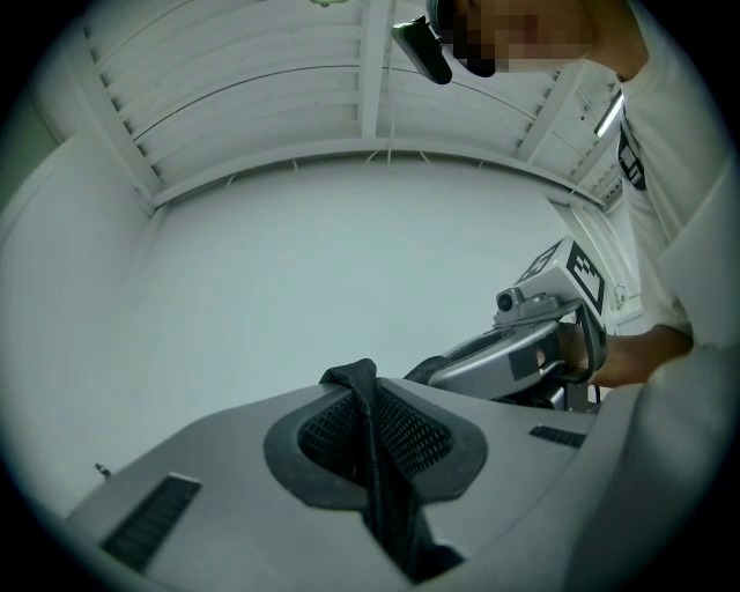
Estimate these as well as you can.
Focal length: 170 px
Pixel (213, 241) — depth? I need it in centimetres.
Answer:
94.8 centimetres
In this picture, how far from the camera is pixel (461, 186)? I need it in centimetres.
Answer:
136.4 centimetres
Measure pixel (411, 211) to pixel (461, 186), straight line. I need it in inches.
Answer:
28.4 inches
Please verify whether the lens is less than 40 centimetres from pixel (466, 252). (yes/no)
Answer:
No
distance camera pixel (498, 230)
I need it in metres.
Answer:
1.168 metres
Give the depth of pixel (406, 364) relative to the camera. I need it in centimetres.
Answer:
72.9 centimetres
